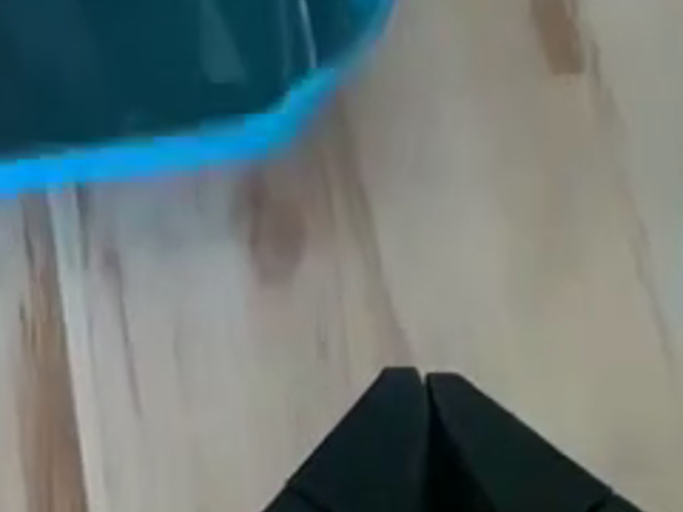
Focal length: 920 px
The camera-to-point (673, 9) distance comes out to 314 mm.
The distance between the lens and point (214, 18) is 297 mm.
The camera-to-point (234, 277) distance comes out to 279 mm.
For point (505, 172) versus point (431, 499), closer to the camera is point (431, 499).
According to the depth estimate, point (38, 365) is 267 mm from the camera.
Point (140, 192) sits 283 mm from the camera.
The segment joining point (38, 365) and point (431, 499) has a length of 204 mm.
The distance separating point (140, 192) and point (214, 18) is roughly 62 mm.
